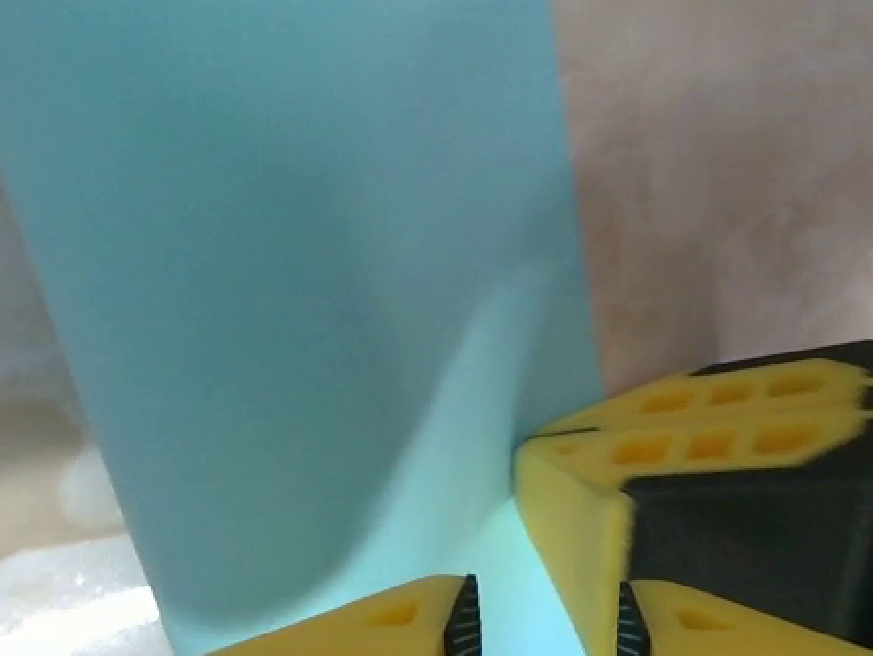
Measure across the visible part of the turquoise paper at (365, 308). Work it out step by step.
Real size ~ 8.6 cm
Opposite edges: (66, 347), (582, 281)
Apparent size = sqrt((582 - 66)**2 + (347 - 281)**2) = 520 px
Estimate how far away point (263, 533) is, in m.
0.127
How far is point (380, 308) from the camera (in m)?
0.129
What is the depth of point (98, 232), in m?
0.105
